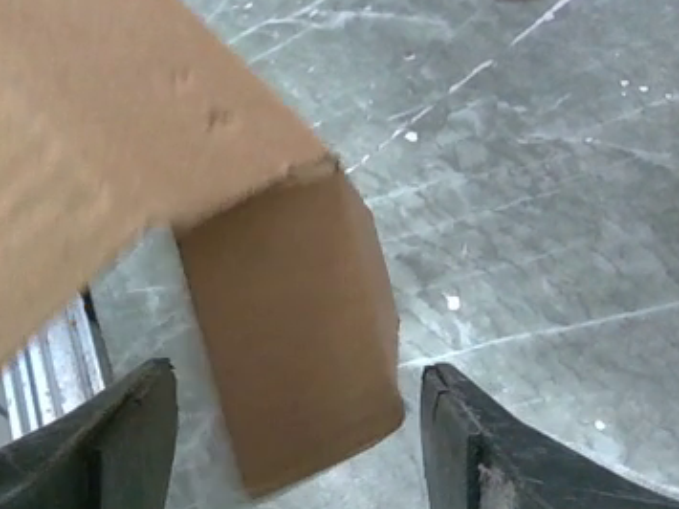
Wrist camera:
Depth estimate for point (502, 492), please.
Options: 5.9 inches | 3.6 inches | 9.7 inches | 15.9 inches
3.6 inches
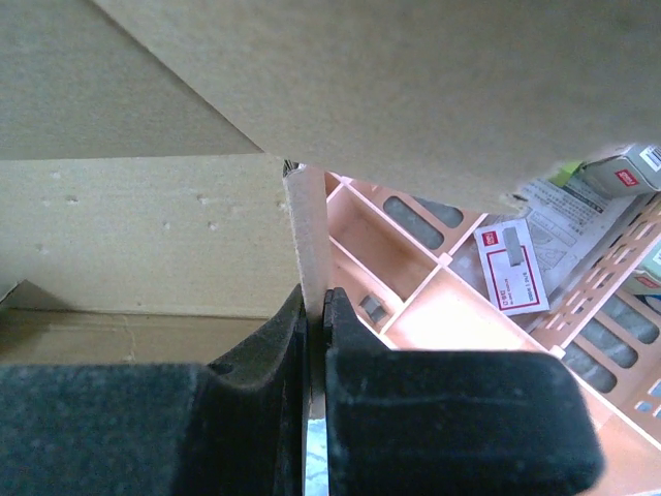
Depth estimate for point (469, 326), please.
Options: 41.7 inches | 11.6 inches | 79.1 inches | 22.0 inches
11.6 inches
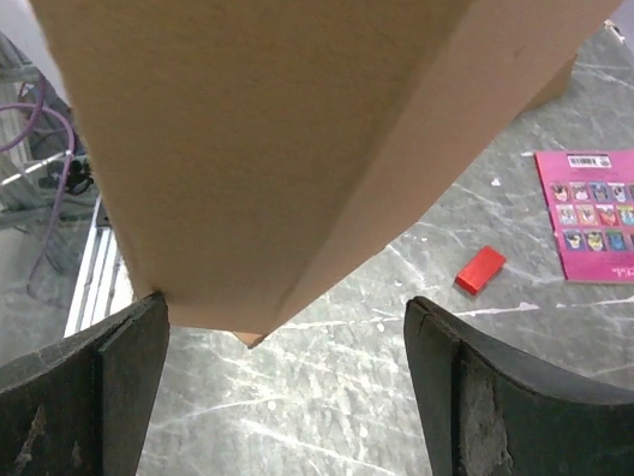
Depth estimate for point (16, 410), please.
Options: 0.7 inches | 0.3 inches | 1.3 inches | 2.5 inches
2.5 inches
